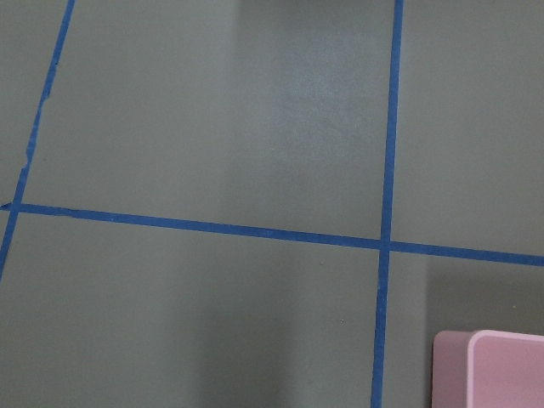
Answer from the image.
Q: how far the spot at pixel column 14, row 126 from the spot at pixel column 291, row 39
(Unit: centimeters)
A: 33.9 centimetres
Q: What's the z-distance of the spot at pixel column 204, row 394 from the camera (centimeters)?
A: 38.1 centimetres
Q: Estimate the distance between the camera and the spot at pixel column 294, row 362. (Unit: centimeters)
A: 38.3 centimetres
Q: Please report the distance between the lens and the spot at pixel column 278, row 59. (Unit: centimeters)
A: 45.6 centimetres
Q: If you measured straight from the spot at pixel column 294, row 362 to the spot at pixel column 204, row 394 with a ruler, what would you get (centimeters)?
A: 9.3 centimetres
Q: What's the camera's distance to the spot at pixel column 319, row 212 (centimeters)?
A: 41.3 centimetres
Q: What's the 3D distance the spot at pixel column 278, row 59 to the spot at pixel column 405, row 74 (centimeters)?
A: 14.6 centimetres
